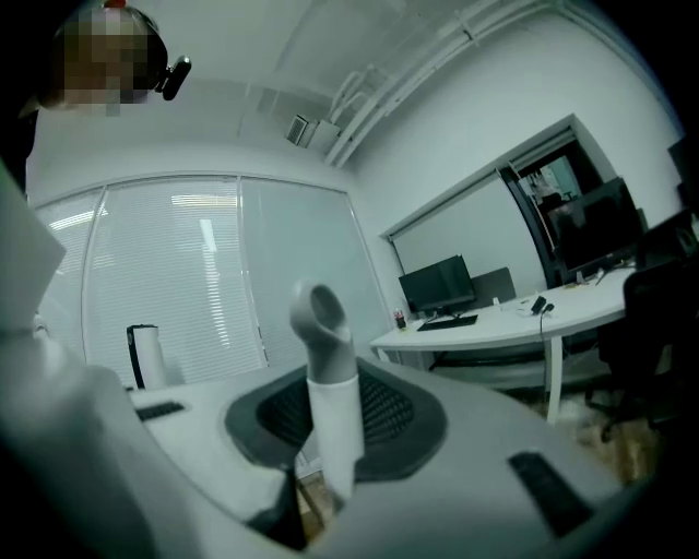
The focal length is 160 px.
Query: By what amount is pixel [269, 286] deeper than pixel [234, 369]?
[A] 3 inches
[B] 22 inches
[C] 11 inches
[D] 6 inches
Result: C
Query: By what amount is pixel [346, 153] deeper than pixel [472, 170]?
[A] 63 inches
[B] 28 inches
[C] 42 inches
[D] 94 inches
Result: B
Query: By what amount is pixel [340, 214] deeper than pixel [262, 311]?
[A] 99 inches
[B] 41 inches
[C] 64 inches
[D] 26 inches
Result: D
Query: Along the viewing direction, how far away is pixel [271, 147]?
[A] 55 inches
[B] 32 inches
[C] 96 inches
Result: A
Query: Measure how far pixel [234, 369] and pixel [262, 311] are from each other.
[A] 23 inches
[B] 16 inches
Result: B
